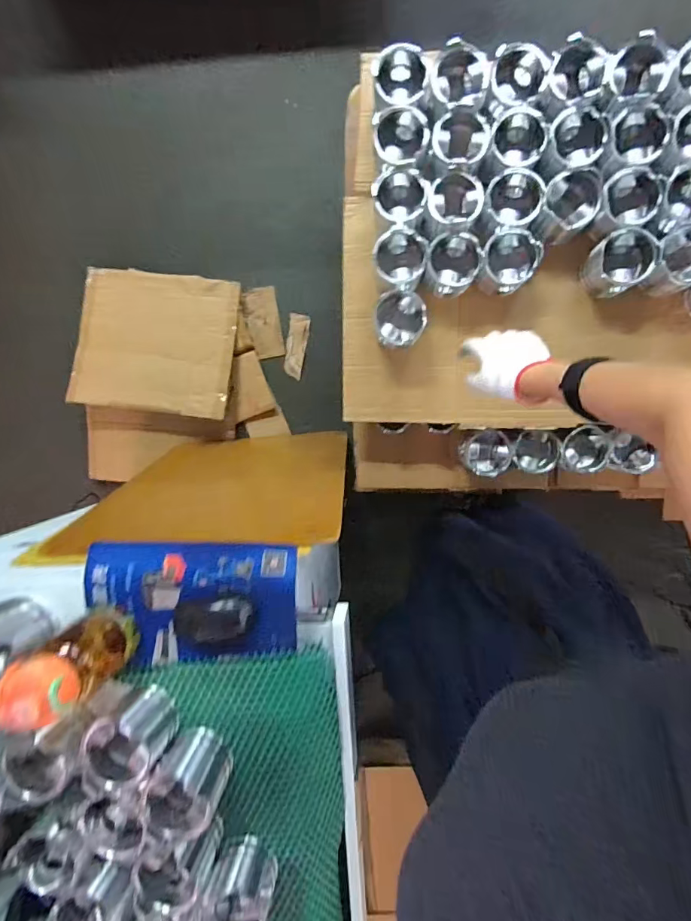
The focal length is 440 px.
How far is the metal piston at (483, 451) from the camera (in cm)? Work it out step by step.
Opposite edges: (458, 453), (513, 453)
Physical size ≈ 11.4 cm
Size in pixels = 513 - 458 = 55 px
Depth = focal length * physical size / size in pixels = 440 * 11.4 / 55 = 91.2 cm
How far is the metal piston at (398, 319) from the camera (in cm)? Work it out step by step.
Opposite edges: (400, 290), (400, 349)
Physical size ≈ 10.8 cm
Size in pixels = 349 - 290 = 59 px
Depth = focal length * physical size / size in pixels = 440 * 10.8 / 59 = 80.5 cm
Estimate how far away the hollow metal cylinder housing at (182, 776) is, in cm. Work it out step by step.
Opposite edges: (214, 731), (158, 836)
Physical size ≈ 15.7 cm
Size in pixels = sqrt((214 - 158)^2 + (836 - 731)^2) = 119 px
Depth = focal length * physical size / size in pixels = 440 * 15.7 / 119 = 58.1 cm
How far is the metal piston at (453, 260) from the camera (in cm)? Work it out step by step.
Opposite edges: (453, 233), (452, 297)
Physical size ≈ 11.6 cm
Size in pixels = sqrt((453 - 452)^2 + (297 - 233)^2) = 64 px
Depth = focal length * physical size / size in pixels = 440 * 11.6 / 64 = 79.8 cm
